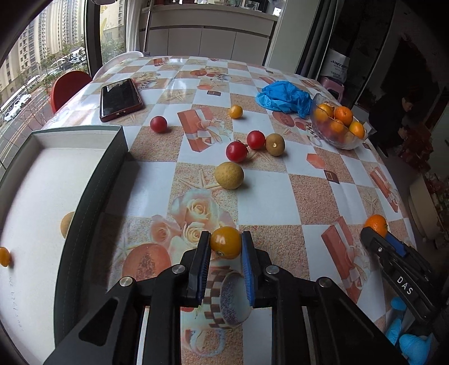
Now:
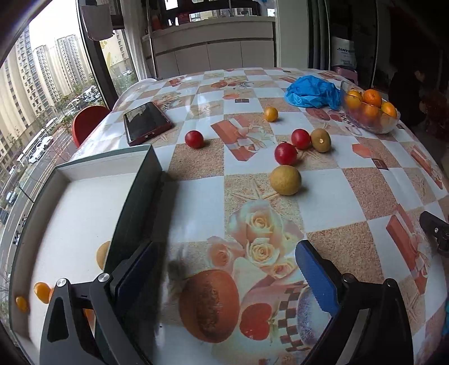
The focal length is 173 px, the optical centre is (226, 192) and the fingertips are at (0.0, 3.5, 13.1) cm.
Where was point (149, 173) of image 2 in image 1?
[115, 152]
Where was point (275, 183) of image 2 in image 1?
[218, 177]
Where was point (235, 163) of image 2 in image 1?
[189, 152]
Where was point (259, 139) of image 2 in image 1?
[217, 134]
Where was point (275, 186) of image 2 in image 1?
[218, 179]
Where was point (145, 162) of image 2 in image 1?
[114, 142]
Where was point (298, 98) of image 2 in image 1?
[268, 100]
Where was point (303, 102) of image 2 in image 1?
[272, 105]
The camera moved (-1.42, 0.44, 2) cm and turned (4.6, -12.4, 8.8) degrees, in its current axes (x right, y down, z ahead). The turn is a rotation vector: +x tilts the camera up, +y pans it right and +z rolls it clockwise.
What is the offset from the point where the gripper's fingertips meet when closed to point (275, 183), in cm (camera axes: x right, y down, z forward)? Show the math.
Same point in image 1: (218, 177)
Lens distortion: small
Without the rotation = (218, 177) rotated by (-4.6, 12.4, -8.8) degrees = (254, 189)
Disparity in x = 254 − 275 = -21 px
Pixels from centre = 254 − 226 = 28 px
Depth = (focal length × move right − pixels from centre × move ahead) ÷ disparity = (173 × (-1.42) − 28 × 2) ÷ (-21) = (-245.66 − 56) ÷ (-21) = -301.66 ÷ (-21) = 14.4 cm
Right of the camera = (x − centre x) × depth ÷ focal length = (275 − 226) × 14.4 ÷ 173 = 4.1 cm
Down from the camera = (y − centre y) × depth ÷ focal length = (183 − 192) × 14.4 ÷ 173 = -0.7 cm
Offset = (right, down, depth) − fingertips = (4.1, -0.7, 14.4) − (0.0, 3.5, 13.1) = (4.1, -4.2, 1.3) cm
Between the fingers? no
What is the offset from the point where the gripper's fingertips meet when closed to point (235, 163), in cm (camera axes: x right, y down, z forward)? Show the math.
Same point in image 1: (189, 152)
Lens distortion: too large to triangulate
Estimated depth ≈ 17.9 cm
Right of the camera = (x − centre x) × depth ÷ focal length = (235 − 226) × 17.9 ÷ 173 = 0.9 cm
Down from the camera = (y − centre y) × depth ÷ focal length = (163 − 192) × 17.9 ÷ 173 = -3.0 cm
Offset = (right, down, depth) − fingertips = (0.9, -3.0, 17.9) − (0.0, 3.5, 13.1) = (0.9, -6.5, 4.8) cm
Between the fingers? no
